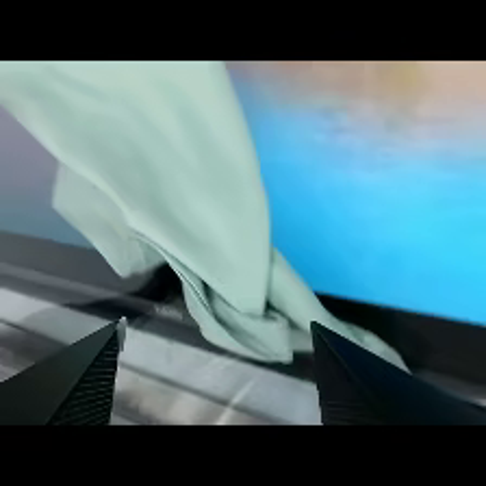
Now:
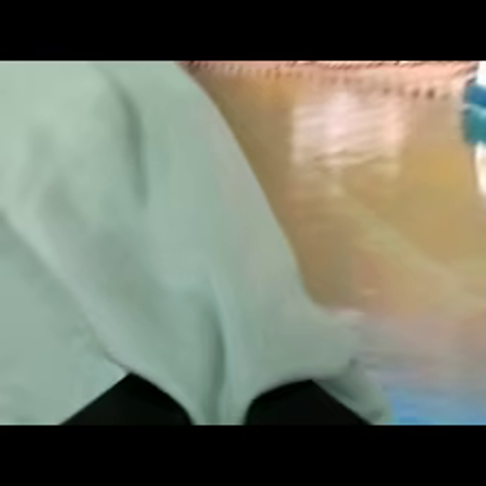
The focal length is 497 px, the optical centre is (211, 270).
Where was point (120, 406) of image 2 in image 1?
moved
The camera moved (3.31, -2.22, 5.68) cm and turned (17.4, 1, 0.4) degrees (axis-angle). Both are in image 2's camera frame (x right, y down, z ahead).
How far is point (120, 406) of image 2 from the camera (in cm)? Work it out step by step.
Match in image 1: it moved, so can't triangulate
Depth ~ 14.3 cm
